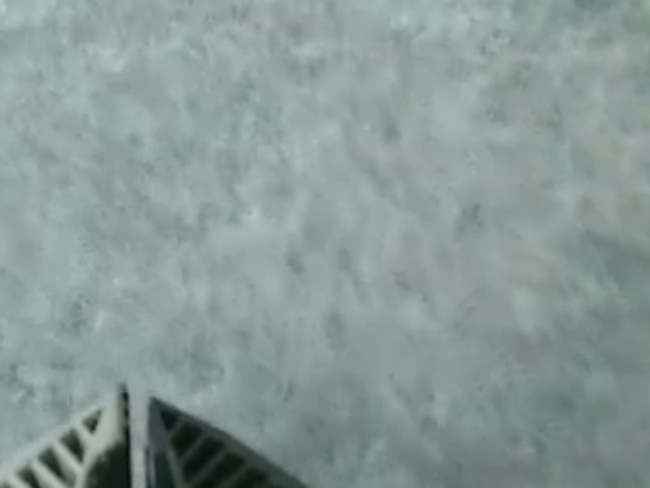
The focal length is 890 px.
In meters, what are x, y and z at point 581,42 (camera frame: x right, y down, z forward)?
(0.058, -0.045, 0.215)

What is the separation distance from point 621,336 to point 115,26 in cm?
13.3

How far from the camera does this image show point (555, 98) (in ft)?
0.687

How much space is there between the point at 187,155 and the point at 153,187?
1.1cm

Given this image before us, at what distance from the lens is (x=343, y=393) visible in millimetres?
183

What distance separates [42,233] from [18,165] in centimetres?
1.8

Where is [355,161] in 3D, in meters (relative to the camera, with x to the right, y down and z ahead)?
(0.007, -0.018, 0.203)

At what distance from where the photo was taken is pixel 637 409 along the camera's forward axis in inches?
7.24

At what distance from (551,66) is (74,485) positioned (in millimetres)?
151

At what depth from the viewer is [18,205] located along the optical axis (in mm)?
199

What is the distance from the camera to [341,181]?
201 millimetres

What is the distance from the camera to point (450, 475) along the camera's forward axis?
0.176 m

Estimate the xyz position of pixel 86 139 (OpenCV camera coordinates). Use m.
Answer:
(-0.056, -0.024, 0.205)

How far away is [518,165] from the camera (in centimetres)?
20.2

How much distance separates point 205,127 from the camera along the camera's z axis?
206 mm

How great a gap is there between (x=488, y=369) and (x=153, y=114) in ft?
0.310

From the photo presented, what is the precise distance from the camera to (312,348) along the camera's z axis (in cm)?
18.7

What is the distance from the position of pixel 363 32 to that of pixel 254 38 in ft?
0.084
